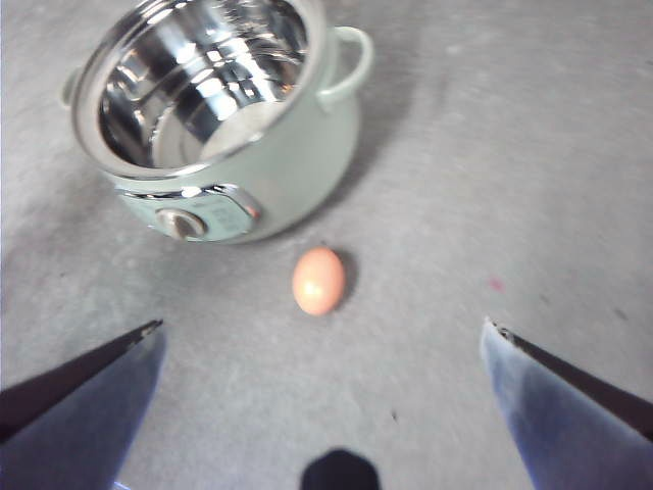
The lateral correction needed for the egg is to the left.
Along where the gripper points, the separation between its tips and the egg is twenty-three centimetres.
